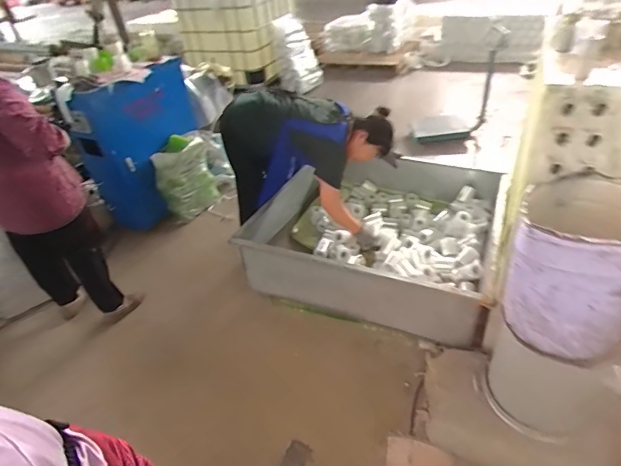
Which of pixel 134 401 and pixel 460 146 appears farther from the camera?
pixel 460 146

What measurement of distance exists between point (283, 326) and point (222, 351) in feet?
0.810

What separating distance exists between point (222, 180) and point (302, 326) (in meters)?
1.143

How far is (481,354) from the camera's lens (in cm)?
136.6

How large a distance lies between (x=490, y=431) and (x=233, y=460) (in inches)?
32.73

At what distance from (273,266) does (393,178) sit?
0.933 metres

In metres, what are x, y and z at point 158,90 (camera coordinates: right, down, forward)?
(-0.704, -0.659, 1.840)

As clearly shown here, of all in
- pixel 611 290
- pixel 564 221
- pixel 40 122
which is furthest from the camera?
pixel 40 122

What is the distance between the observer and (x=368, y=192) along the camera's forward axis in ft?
7.196

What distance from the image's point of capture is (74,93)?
1.577 m

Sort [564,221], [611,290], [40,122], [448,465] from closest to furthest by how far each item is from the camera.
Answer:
[611,290], [564,221], [40,122], [448,465]

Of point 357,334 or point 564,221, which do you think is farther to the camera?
point 357,334

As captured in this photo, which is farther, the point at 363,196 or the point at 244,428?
the point at 363,196

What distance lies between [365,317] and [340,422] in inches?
15.59

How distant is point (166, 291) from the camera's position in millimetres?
1777

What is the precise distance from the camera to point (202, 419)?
53.32 inches

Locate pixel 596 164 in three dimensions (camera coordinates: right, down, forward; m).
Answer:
(0.716, -0.171, 0.993)

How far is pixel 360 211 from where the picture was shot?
2.018 metres

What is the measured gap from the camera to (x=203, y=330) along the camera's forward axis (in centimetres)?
165.6

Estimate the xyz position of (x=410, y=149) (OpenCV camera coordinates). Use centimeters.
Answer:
(67.2, -56.0, 266.6)

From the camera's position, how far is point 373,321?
1558 mm

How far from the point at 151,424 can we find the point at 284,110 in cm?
128.0

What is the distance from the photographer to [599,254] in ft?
2.531
